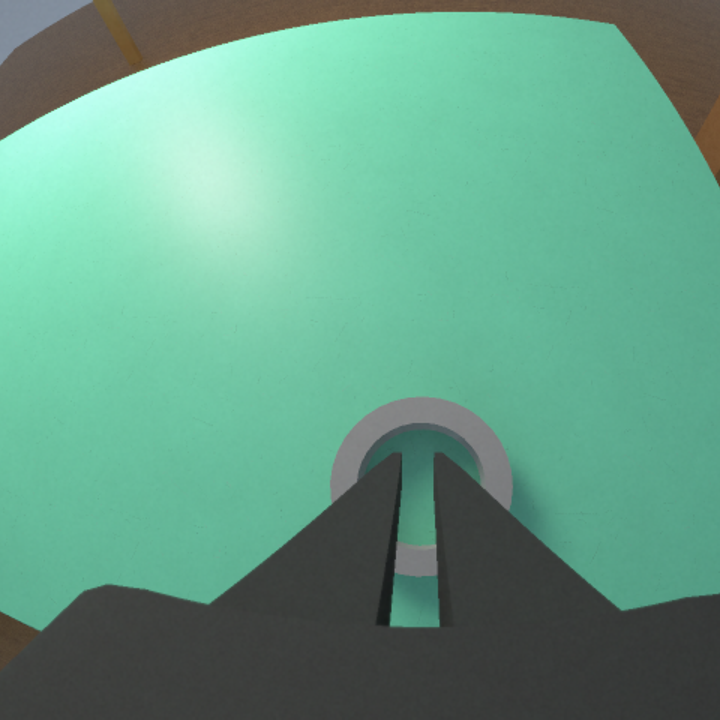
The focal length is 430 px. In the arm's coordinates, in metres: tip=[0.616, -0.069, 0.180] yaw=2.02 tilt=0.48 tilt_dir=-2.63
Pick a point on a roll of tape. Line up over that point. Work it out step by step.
Roll of tape: at (414, 420)
Where the gripper would land: (423, 482)
Gap right in the picture ≈ -0.005 m
Gap up in the picture ≈ 0.036 m
Picture right, in the arm's axes = (cos(yaw), sin(yaw)) = (cos(2.02), sin(2.02)) = (-0.434, 0.901)
Picture up, in the arm's axes = (-sin(yaw), cos(yaw)) = (-0.901, -0.434)
Move = gap right × picture right + gap up × picture up = -0.005 × (-0.434, 0.901) + 0.036 × (-0.901, -0.434) = (-0.030, -0.020) m
Goal = tip + move = (0.616, -0.069) + (-0.030, -0.020) = (0.586, -0.089) m
Distance to move = √((-0.030)² + (-0.020)²) = 0.036 m
Lined up already (within 0.02 m)? 0.036 ≥ 0.02, so no
